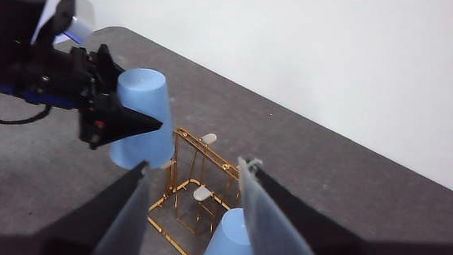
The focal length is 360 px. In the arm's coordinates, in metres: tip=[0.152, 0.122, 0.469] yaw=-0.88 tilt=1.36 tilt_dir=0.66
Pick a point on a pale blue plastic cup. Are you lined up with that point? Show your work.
Pale blue plastic cup: at (141, 86)
Spot straight below the gripper: below the picture
Gap right in the picture ≈ -0.049 m
Gap up in the picture ≈ 0.273 m
Picture right, in the arm's axes = (cos(yaw), sin(yaw)) = (cos(-0.88), sin(-0.88)) = (0.637, -0.771)
Picture up, in the arm's axes = (-sin(yaw), cos(yaw)) = (0.771, 0.637)
Move = gap right × picture right + gap up × picture up = -0.049 × (0.637, -0.771) + 0.273 × (0.771, 0.637) = (0.179, 0.212) m
Target = tip + move = (0.152, 0.122) + (0.179, 0.212) = (0.331, 0.334) m
Distance to move = √(0.179² + 0.212²) = 0.277 m
Lined up (within 0.02 m)? 0.277 ≥ 0.02, so no
